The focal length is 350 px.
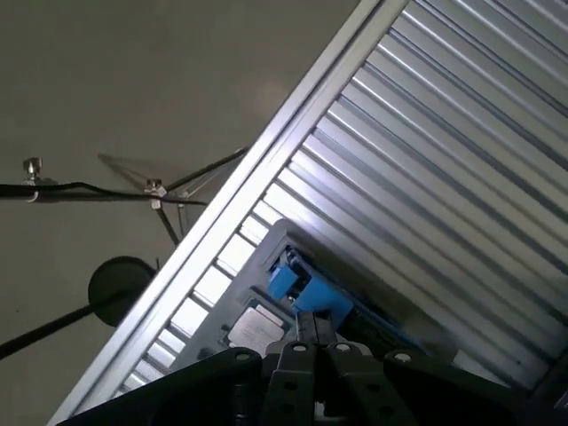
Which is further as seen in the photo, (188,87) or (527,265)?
(188,87)

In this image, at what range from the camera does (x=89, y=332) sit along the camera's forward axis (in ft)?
3.814

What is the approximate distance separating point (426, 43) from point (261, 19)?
991 mm

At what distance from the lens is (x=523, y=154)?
337 millimetres

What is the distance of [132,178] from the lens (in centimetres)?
116.9

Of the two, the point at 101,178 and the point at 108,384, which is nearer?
the point at 108,384

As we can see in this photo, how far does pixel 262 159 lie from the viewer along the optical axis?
343 mm

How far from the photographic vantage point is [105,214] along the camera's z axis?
1164 millimetres

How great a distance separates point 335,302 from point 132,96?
1.224 m

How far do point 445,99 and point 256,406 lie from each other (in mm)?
337

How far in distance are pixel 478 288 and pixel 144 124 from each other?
1.131 meters

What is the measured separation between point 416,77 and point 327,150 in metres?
0.112

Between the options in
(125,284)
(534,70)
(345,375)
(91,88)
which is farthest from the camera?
(91,88)

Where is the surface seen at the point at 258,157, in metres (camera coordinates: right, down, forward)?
(-0.024, -0.059, 0.341)

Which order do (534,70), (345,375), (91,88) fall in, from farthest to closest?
(91,88) → (534,70) → (345,375)

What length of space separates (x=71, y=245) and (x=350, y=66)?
115.5 centimetres

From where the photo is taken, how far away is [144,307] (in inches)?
13.48

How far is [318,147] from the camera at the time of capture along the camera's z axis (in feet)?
1.123

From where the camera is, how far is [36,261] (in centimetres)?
116.7

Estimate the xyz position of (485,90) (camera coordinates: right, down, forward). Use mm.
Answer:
(196, -124, 338)

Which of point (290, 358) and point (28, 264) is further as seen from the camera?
point (28, 264)

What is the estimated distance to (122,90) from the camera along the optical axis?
3.892ft

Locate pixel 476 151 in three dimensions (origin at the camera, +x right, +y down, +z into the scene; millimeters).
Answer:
(187, -65, 338)
